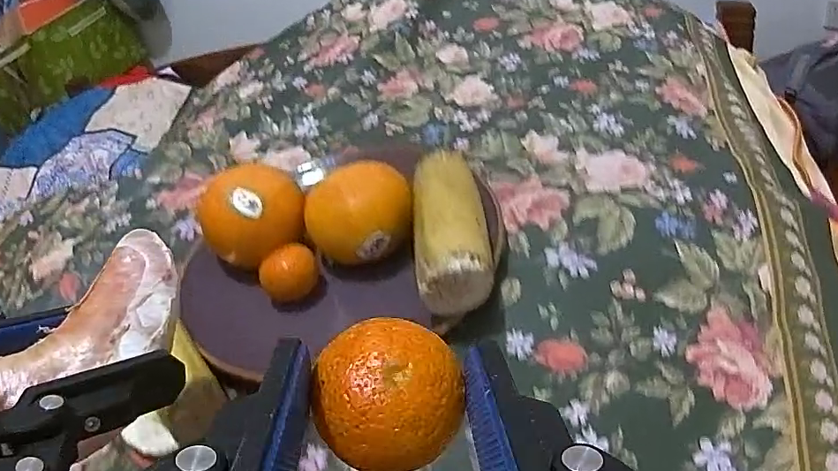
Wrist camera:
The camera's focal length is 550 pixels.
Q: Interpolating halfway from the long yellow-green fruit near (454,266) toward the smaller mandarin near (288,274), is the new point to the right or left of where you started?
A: left
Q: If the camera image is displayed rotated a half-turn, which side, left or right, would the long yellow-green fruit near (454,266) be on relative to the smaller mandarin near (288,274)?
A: left
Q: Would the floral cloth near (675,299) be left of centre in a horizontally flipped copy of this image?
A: yes
